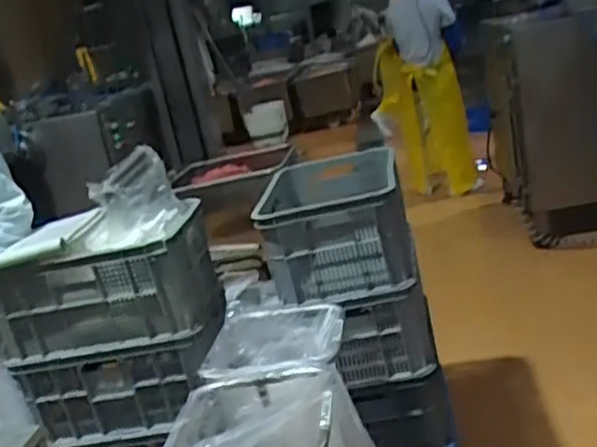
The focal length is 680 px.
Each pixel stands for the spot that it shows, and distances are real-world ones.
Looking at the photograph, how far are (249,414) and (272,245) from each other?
460mm

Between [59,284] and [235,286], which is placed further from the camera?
[235,286]

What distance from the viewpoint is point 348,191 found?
88.60 inches

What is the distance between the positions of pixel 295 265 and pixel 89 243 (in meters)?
0.513

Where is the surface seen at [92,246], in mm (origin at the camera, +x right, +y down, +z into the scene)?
(-508, 58, 1725)

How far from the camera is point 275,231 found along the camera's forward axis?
64.73 inches

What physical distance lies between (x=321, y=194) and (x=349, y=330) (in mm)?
703

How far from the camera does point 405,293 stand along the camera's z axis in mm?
1672

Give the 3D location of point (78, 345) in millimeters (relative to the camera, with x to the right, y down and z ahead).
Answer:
(-535, 298, 1700)

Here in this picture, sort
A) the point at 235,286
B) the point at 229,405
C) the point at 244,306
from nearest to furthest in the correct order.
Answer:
the point at 229,405 < the point at 244,306 < the point at 235,286

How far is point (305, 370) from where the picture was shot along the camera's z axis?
1.404m

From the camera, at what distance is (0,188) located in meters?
1.955

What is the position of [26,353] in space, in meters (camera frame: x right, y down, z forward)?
(-0.681, 0.328, 1.763)

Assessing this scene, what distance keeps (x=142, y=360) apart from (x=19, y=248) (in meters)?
0.418

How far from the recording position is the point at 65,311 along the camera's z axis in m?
1.715

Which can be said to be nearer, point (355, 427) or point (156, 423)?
point (355, 427)

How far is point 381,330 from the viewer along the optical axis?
5.639 ft

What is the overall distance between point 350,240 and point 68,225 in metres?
0.715

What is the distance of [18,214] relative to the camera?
1.964 metres

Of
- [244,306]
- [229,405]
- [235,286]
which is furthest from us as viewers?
[235,286]

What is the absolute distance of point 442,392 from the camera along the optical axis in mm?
1778

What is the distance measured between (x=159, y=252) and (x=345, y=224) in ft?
1.485
